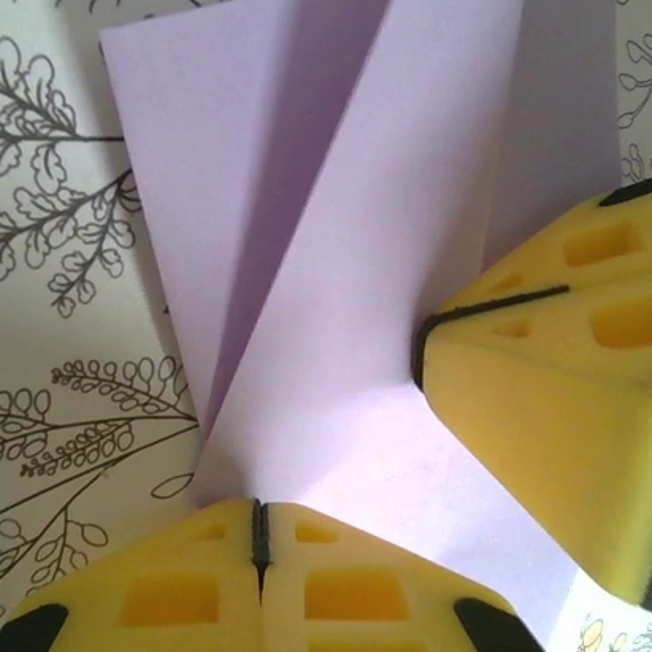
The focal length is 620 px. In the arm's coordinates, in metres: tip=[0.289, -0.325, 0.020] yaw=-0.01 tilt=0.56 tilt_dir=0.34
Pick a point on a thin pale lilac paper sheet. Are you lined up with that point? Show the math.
Thin pale lilac paper sheet: pixel (326, 425)
Going straight down, the gripper lands at: (245, 518)
Gap right in the picture ≈ 0.013 m
Gap up in the picture ≈ 0.014 m
Picture right, in the arm's axes = (cos(yaw), sin(yaw)) = (cos(-0.01), sin(-0.01)) = (1.000, -0.010)
Picture up, in the arm's axes = (-sin(yaw), cos(yaw)) = (0.010, 1.000)
Move = gap right × picture right + gap up × picture up = 0.013 × (1.000, -0.010) + 0.014 × (0.010, 1.000) = (0.013, 0.014) m
Target = tip + move = (0.289, -0.325) + (0.013, 0.014) = (0.302, -0.311) m
Distance to move = √(0.013² + 0.014²) = 0.019 m
Lined up (within 0.02 m)? 0.019 < 0.02, so yes
